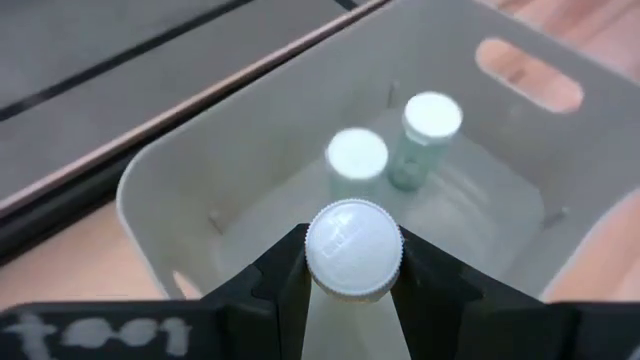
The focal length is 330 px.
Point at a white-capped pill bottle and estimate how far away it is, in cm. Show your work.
Pixel: (352, 249)
Edges: (346, 300), (360, 199)
Span in pixels = sqrt((360 - 346)^2 + (300 - 199)^2) = 102 px
True span: about 2.8 cm
Depth = focal length * true span / span in pixels = 330 * 2.8 / 102 = 9.1 cm
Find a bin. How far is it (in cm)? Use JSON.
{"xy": [500, 159], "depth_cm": 20.8}
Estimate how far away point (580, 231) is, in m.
0.147
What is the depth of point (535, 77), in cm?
25.3
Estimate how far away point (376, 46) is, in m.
0.179
